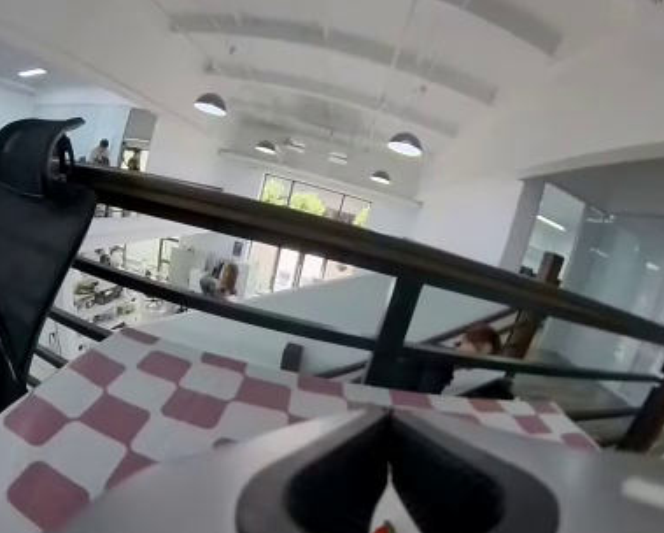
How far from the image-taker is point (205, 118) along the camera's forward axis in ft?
16.518

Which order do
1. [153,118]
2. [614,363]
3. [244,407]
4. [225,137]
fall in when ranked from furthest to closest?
[225,137]
[153,118]
[614,363]
[244,407]

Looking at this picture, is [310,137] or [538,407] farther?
[310,137]

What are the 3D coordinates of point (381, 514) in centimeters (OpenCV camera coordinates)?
(4.3, 27.5, 22.2)

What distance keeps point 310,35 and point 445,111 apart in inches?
94.95

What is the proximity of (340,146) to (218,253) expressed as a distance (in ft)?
11.366

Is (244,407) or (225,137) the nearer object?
(244,407)

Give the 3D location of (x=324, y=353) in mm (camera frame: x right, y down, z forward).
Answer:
(-63, 652, 1941)

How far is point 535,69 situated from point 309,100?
12.700ft

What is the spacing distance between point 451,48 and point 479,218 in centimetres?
235.8

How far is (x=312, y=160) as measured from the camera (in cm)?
551.9

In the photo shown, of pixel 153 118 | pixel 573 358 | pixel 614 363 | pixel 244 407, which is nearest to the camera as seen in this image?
pixel 244 407

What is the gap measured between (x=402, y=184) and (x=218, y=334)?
16.053ft

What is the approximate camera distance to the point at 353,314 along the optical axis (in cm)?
193.6

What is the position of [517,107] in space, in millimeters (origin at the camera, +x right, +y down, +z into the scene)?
(2270, -2089, 2581)

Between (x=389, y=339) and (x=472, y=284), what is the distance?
21.1 centimetres

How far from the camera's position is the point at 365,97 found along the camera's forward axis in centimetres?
424.5

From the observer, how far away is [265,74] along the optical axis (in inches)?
166.00

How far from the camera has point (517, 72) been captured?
2.462 m

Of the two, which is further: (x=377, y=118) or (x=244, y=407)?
(x=377, y=118)

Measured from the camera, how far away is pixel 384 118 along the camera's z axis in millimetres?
4580

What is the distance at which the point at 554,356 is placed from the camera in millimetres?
2888

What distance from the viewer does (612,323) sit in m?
0.501
